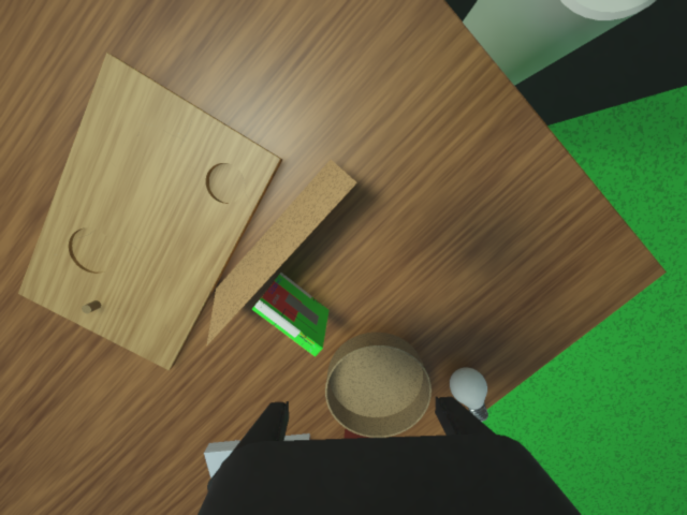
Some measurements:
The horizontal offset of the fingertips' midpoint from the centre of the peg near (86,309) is 211 millimeters.
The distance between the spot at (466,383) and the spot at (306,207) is 184 millimeters.
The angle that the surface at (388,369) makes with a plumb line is 90 degrees.
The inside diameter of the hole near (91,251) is 36 millimeters.
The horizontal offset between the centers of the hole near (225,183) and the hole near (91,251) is 121 millimeters.
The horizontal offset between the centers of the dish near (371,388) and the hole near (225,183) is 200 millimeters.
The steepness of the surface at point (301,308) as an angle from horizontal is 90 degrees.
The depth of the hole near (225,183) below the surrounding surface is 6 millimeters.
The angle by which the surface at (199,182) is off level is 0 degrees.
